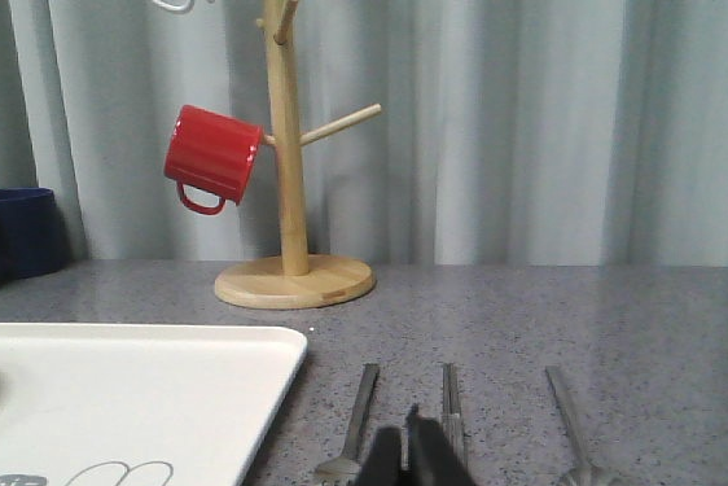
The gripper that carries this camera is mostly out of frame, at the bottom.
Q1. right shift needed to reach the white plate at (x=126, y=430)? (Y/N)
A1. N.

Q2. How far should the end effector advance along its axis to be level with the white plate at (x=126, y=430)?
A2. I'd say 0.206 metres.

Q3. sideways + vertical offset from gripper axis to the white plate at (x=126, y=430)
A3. Move 0.154 metres to the left and 0.123 metres down.

